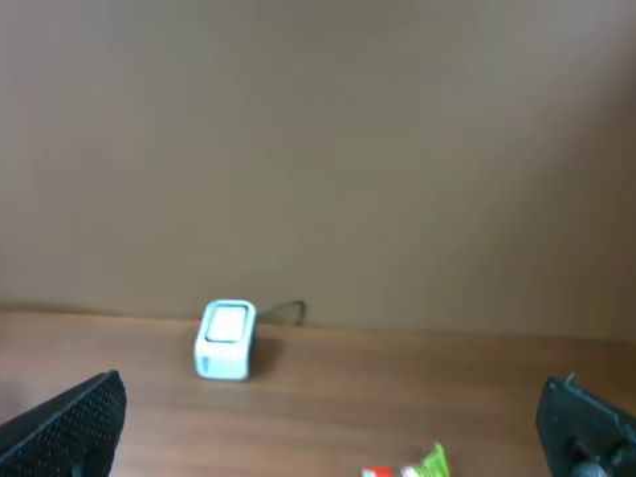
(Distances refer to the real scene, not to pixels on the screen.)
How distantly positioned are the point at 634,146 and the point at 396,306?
1.560 feet

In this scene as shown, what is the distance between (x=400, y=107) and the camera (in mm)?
669

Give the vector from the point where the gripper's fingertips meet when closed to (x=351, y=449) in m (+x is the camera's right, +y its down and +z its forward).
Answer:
(0.047, 0.271, 0.524)

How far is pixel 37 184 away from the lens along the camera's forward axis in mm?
814

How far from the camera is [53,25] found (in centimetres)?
68.1

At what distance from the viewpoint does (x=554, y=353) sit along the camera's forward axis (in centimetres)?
78.4

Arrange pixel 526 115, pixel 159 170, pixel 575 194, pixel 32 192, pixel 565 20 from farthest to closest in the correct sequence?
pixel 32 192 → pixel 159 170 → pixel 575 194 → pixel 526 115 → pixel 565 20

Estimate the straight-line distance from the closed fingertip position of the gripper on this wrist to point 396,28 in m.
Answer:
0.64

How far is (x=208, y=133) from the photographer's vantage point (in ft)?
2.38

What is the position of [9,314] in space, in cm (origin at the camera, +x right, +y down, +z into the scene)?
(-66.5, 16.5, 94.2)

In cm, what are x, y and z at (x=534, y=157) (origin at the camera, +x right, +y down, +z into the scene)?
(34.8, -13.1, 67.6)

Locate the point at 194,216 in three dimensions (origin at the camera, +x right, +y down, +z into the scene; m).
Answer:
(-0.228, -0.040, 0.802)

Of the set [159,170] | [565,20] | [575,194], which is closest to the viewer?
[565,20]

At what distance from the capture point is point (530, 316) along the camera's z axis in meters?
0.81

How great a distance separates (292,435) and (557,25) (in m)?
0.71

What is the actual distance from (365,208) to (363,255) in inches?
3.63

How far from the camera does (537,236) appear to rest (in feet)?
2.41

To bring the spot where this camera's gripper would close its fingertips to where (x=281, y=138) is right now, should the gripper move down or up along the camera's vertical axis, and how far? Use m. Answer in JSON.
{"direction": "up", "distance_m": 0.200}

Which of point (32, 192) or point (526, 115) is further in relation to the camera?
point (32, 192)

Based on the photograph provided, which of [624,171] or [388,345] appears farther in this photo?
[388,345]

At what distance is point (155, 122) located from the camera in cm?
73.0

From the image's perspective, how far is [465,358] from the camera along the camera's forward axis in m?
0.78

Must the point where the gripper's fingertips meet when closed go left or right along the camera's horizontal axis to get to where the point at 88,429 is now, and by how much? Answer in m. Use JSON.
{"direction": "left", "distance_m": 0.046}

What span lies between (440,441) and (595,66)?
59.4cm

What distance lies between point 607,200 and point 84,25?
887mm

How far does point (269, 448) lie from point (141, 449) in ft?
0.61

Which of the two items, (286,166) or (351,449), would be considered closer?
(351,449)
